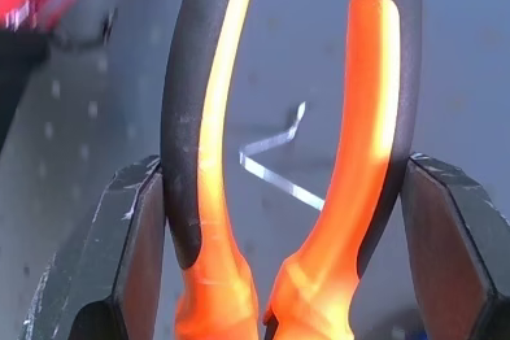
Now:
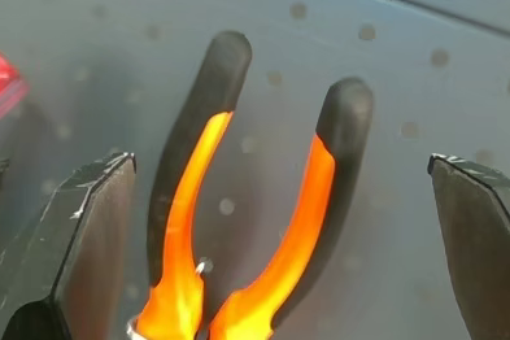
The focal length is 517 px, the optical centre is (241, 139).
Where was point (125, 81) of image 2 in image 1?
out of view
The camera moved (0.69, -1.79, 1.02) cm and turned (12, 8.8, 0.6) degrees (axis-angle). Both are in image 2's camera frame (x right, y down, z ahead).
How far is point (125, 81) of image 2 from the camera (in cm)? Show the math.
Same point in image 1: out of view, so can't triangulate
Depth: about 19.5 cm
